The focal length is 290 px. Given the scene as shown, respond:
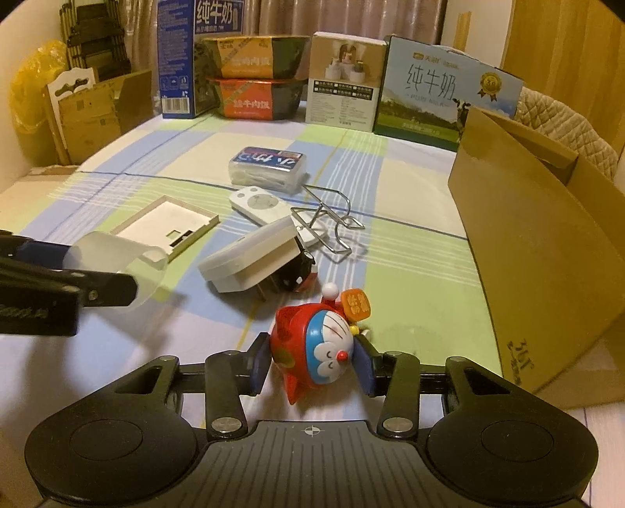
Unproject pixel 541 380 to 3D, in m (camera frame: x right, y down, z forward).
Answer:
(0.141, 0.068, 0.130)

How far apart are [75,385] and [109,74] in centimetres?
196.3

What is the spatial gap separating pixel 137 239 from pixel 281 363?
0.692ft

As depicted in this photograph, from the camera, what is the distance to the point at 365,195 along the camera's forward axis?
336mm

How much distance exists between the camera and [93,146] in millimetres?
896

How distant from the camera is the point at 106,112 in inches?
31.49

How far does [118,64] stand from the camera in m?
1.187

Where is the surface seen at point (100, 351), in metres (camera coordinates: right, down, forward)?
(-0.151, 0.058, 0.162)

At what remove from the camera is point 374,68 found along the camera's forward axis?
16.25 inches

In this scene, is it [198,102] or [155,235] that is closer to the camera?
[155,235]

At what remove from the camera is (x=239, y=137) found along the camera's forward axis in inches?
17.30

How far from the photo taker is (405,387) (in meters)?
0.073

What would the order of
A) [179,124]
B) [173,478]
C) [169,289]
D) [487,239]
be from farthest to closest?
1. [179,124]
2. [487,239]
3. [169,289]
4. [173,478]

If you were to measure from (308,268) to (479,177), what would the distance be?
0.220 meters

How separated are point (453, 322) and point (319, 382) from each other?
5.61 inches

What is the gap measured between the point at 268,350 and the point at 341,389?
7.0cm

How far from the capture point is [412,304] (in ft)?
0.736

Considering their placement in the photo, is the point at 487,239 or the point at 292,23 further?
the point at 292,23

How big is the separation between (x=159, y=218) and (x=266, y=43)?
0.348m

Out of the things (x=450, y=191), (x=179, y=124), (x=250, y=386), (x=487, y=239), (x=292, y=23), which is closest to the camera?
(x=250, y=386)

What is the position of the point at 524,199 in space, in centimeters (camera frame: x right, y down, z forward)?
(16.4, -5.5, 17.8)

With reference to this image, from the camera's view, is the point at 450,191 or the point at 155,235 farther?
the point at 450,191

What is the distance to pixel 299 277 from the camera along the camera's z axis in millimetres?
207
